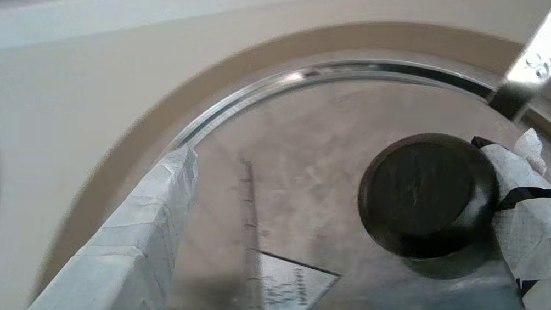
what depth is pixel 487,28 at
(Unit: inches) 8.2 in
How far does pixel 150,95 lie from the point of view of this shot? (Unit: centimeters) 23.5 cm
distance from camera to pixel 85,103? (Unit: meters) 0.245 m
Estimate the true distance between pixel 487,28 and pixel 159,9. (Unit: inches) 8.7 in
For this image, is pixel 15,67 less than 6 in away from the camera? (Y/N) N
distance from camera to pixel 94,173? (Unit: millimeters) 208 mm
